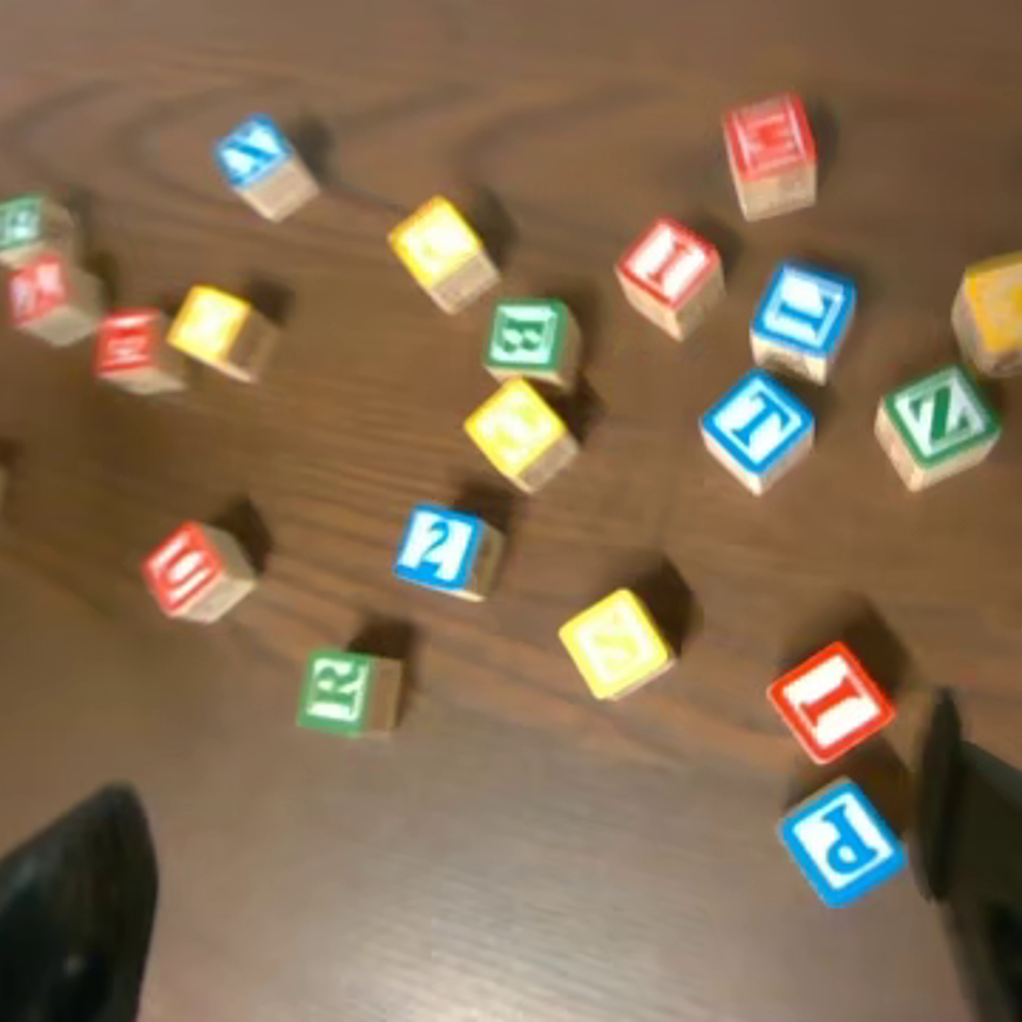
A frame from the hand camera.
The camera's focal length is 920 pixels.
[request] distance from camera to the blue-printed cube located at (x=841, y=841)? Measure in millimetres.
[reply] That's 297 millimetres.
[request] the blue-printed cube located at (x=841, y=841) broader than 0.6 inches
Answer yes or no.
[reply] Yes
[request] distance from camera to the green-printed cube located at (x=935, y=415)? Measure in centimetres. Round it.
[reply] Close to 32 centimetres.
